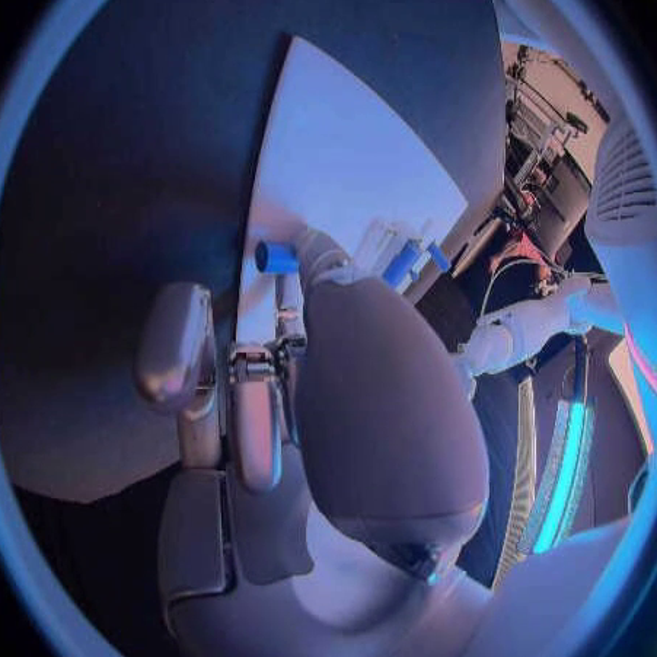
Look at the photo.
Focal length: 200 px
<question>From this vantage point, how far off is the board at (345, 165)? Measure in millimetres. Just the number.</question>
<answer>100</answer>
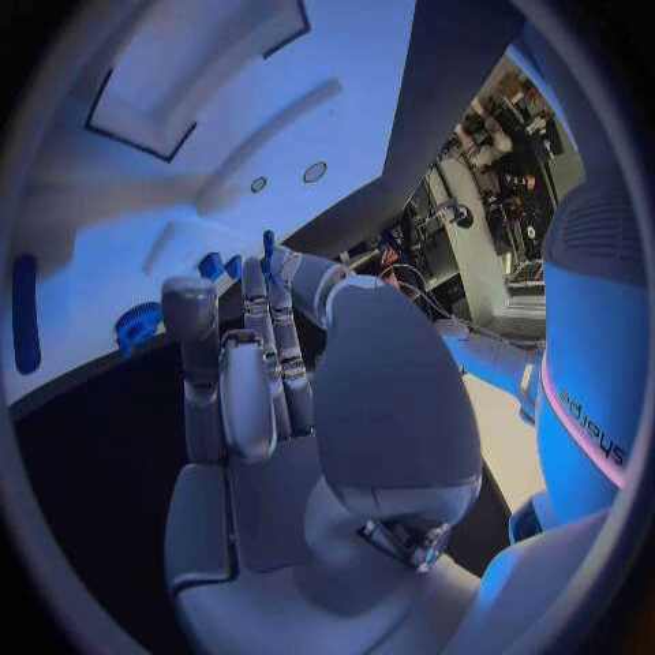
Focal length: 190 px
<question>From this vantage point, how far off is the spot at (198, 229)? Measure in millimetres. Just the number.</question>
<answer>116</answer>
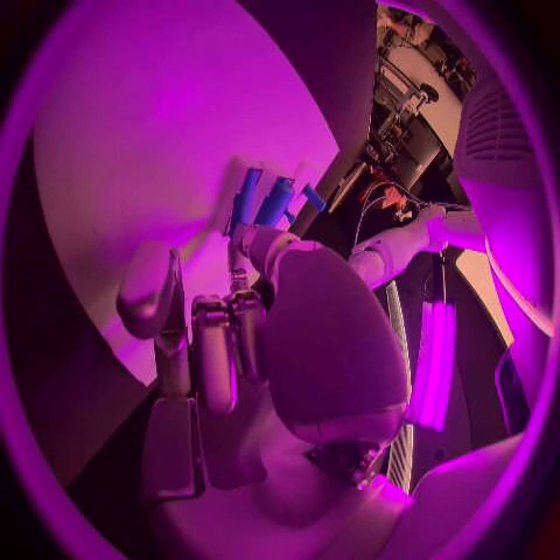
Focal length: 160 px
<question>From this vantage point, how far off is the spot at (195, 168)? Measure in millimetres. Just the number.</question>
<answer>77</answer>
